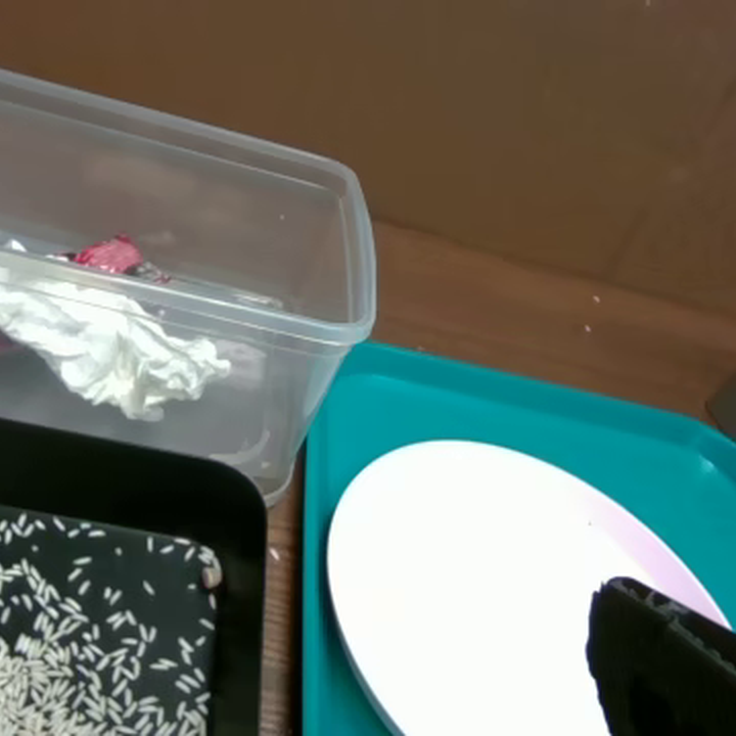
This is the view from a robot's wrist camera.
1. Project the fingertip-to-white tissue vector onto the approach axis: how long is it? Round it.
about 0.18 meters
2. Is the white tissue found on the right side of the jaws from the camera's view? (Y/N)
N
